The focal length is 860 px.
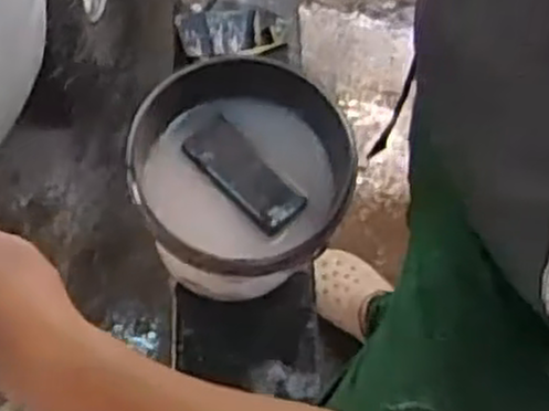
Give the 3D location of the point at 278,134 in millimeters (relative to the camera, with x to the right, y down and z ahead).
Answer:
(5, -79, 956)

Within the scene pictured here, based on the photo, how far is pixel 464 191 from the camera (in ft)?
1.75

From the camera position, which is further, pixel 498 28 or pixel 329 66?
pixel 329 66

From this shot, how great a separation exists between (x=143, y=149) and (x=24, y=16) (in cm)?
18.2

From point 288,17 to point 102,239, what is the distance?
57.4 centimetres

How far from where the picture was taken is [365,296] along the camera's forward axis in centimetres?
145.1

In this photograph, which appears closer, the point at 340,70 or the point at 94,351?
the point at 94,351

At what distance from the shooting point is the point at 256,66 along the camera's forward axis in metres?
0.92

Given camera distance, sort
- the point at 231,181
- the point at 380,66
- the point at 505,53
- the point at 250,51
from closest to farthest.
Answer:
the point at 505,53
the point at 231,181
the point at 250,51
the point at 380,66

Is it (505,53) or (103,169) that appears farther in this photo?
(103,169)

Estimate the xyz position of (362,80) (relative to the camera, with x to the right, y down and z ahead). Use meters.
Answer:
(0.172, -0.245, 1.680)

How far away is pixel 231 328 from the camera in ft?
3.58

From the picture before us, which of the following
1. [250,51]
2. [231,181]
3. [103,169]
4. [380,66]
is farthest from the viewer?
[380,66]

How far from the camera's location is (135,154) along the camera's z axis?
0.91 metres

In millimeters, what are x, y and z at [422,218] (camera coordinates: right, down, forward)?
(114, 10, 672)

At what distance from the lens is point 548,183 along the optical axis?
37.6cm

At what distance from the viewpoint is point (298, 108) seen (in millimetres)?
951

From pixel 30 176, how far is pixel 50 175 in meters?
0.03

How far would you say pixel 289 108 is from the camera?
0.95 metres

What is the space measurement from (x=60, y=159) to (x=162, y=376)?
3.638 ft

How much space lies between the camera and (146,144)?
2.995 ft

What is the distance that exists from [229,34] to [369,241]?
20.37 inches

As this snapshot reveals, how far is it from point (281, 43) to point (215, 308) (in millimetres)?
369
